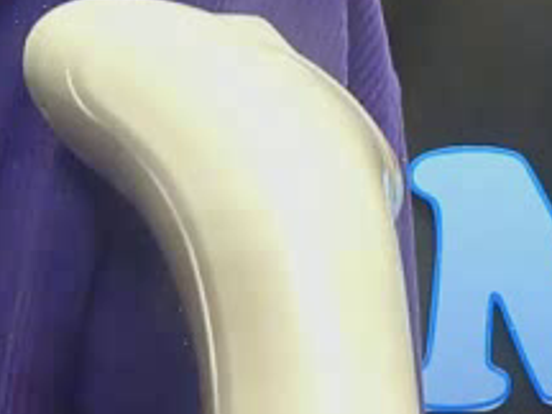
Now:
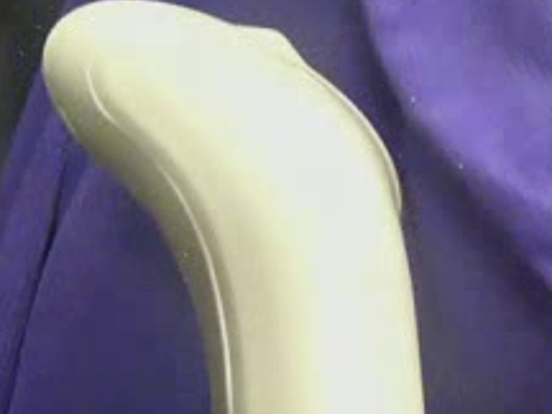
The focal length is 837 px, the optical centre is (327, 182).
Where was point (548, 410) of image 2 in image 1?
out of view
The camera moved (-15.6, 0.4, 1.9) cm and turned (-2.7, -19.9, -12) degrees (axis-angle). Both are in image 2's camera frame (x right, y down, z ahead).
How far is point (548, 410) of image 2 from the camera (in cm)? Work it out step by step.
In image 1: out of view, so can't triangulate
Depth by eye ~ 22.4 cm
